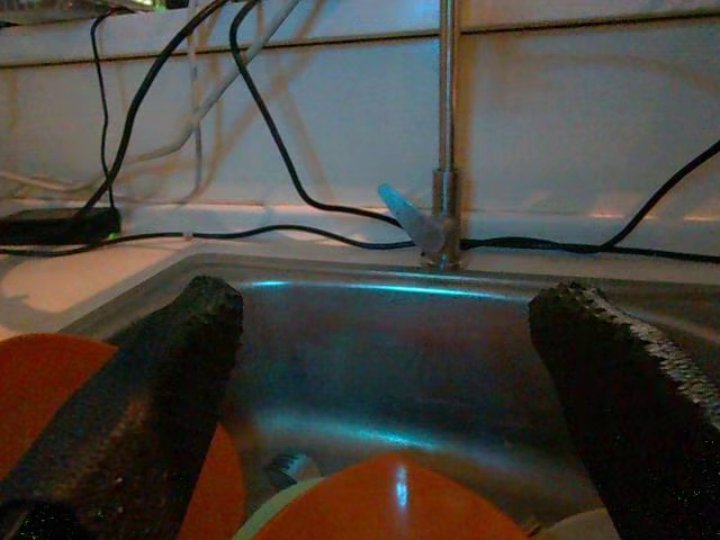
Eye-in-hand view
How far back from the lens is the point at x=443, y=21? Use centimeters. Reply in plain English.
The z-distance from the camera to the point at x=443, y=21 is 34.2 cm.

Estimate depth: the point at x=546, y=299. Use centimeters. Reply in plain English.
The point at x=546, y=299 is at a depth of 9.4 cm.

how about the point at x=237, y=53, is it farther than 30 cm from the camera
yes

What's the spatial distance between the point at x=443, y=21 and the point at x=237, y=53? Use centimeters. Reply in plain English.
Going straight from the point at x=443, y=21 to the point at x=237, y=53 covers 16.6 cm.

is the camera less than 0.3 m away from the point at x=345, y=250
no

